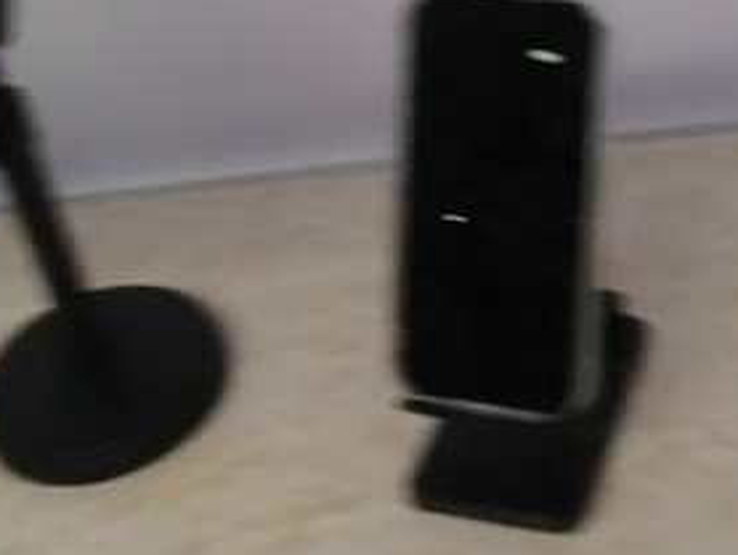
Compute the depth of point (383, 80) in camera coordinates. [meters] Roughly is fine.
0.70 meters.

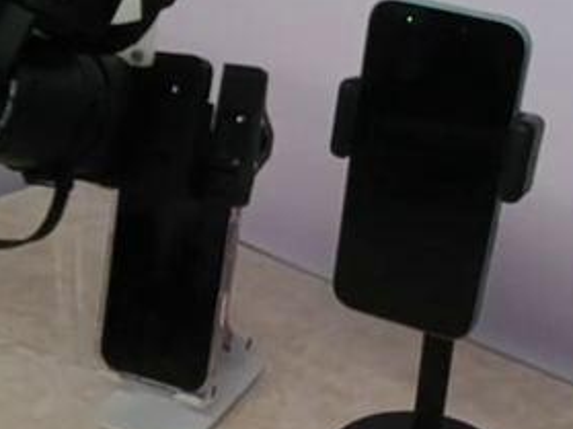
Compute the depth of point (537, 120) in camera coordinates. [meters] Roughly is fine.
0.44 meters.

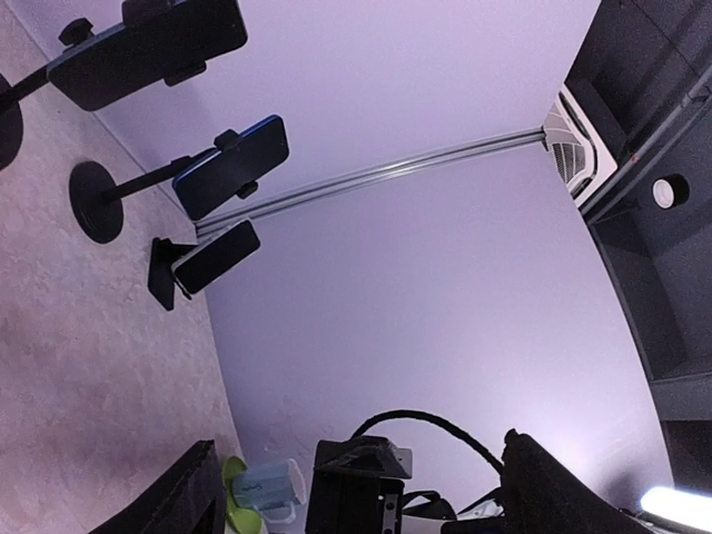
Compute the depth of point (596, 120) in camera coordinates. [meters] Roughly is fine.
2.23 meters.

